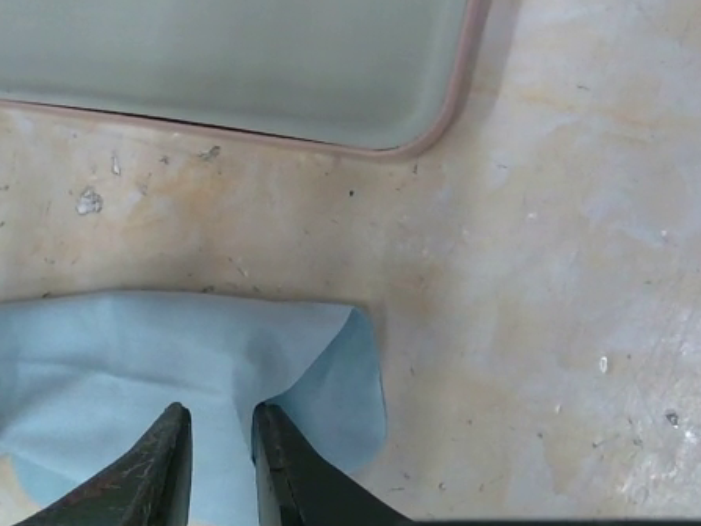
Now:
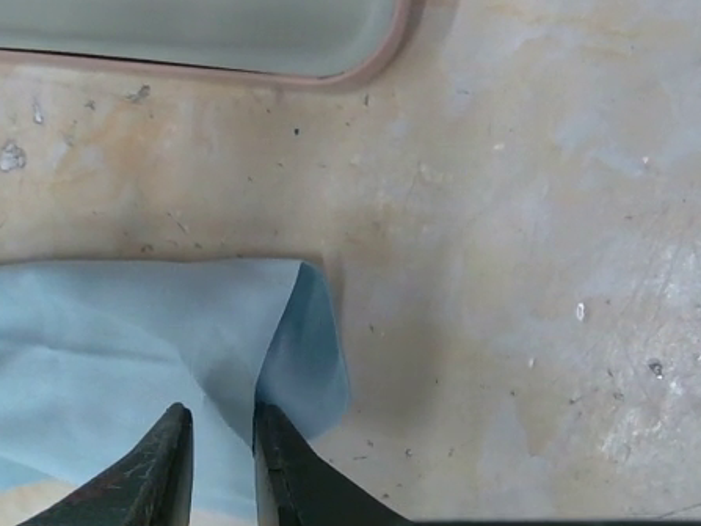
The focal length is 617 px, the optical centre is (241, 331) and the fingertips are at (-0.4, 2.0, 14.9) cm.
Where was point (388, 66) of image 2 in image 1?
[436, 142]
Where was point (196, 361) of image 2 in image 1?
[243, 393]
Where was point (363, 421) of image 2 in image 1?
[400, 455]
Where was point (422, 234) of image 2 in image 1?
[461, 289]
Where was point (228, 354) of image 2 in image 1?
[273, 386]
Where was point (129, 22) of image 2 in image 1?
[205, 92]
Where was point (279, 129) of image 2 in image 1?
[336, 190]
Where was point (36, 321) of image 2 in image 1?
[101, 349]
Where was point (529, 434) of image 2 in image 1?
[554, 473]
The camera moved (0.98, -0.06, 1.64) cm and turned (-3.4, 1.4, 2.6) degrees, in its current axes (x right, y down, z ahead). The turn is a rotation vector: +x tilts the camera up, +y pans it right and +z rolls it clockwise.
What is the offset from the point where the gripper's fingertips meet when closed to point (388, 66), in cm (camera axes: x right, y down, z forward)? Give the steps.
Match in image 1: (436, 142)
Lens distortion: small
With the camera's turn undone = (436, 142) rotated by (3.4, -1.4, -2.6) degrees = (414, 94)
Parallax in y = 94 - 66 = 28 px
Pixels from centre = 94 - 331 = -237 px
Depth = (focal length * move down - pixels from centre * move ahead) / parallax = (617 * (-0.06) - (-237) * 1.64) / 28 = (-37.02 - (-388.68)) / 28 = 351.66 / 28 = 12.6 cm
Right of the camera = (x - centre x) * depth / focal length = (388 - 241) * 12.6 / 617 = 3.0 cm
Down from the camera = (y - centre y) * depth / focal length = (66 - 331) * 12.6 / 617 = -5.4 cm
From the fingertips = (right, down, depth) - fingertips = (3.0, -5.4, 12.6) - (-0.4, 2.0, 14.9) = (3.4, -7.4, -2.3) cm
Between the fingers? no
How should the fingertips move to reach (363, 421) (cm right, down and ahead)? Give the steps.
Match in image 1: (400, 455)
Lens distortion: small
With the camera's turn undone = (400, 455) rotated by (3.4, -1.4, -2.6) degrees = (387, 410)
Parallax in x = 387 - 363 = 24 px
Pixels from centre = 387 - 241 = 146 px
Depth = (focal length * move right - pixels from centre * move ahead) / parallax = (617 * 0.98 - 146 * 1.64) / 24 = (604.66 - 239.44) / 24 = 365.22 / 24 = 15.2 cm
Right of the camera = (x - centre x) * depth / focal length = (363 - 241) * 15.2 / 617 = 3.0 cm
Down from the camera = (y - centre y) * depth / focal length = (421 - 331) * 15.2 / 617 = 2.2 cm
From the fingertips = (right, down, depth) - fingertips = (3.0, 2.2, 15.2) - (-0.4, 2.0, 14.9) = (3.4, 0.2, 0.3) cm
Between the fingers? maybe
